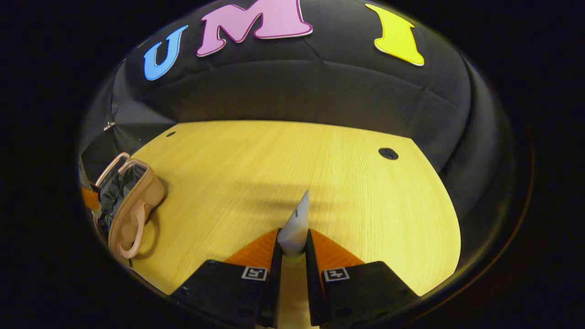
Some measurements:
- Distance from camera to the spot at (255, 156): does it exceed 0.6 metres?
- No
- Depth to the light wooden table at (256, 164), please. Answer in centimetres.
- 29.3 centimetres
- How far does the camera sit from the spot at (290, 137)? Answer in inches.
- 14.8 inches
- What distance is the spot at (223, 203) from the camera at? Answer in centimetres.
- 21.7 centimetres
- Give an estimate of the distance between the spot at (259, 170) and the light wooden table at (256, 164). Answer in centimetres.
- 2.1 centimetres
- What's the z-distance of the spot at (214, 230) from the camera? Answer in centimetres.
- 17.4 centimetres
